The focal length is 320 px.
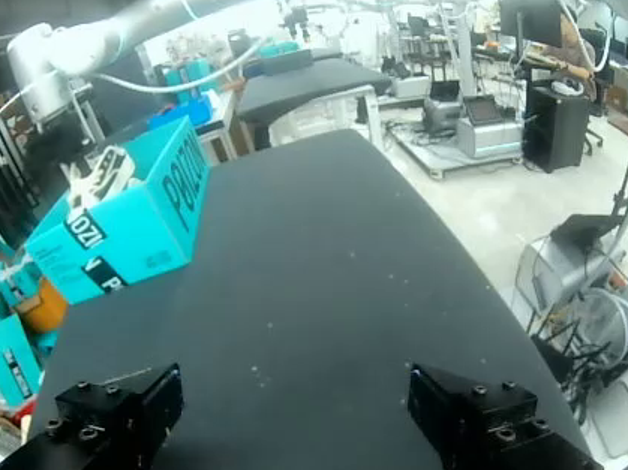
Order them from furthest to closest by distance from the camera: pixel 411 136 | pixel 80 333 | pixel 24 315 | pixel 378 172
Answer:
pixel 411 136 > pixel 24 315 > pixel 378 172 > pixel 80 333

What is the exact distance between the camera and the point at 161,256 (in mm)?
459

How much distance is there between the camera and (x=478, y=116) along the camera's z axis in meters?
1.69

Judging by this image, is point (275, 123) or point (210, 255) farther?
point (275, 123)

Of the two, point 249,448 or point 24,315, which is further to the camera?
point 24,315

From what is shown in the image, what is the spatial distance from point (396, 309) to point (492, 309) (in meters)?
0.11

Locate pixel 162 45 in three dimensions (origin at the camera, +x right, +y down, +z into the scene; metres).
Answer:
(-2.407, -3.199, 4.108)

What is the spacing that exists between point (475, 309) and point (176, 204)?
462 millimetres

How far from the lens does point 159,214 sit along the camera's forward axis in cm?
42.1

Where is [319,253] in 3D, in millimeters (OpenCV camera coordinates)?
(8, 26, 437)

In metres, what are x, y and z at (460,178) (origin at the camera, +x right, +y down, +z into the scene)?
(0.926, -0.365, 1.830)

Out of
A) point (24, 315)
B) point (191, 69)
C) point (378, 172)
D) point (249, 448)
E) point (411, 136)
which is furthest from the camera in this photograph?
point (411, 136)

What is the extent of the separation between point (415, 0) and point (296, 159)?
153.5 centimetres

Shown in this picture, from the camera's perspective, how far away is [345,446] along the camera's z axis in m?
0.23

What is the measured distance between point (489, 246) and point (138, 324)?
1451mm

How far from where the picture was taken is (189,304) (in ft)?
1.35

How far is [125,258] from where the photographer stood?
44.3 cm

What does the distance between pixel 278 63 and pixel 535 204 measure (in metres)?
1.95

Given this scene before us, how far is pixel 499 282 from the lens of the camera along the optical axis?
1.18 meters

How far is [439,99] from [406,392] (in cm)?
240.3

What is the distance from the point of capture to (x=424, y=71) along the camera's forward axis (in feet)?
10.51

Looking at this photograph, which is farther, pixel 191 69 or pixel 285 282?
pixel 191 69

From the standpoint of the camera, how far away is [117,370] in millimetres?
337
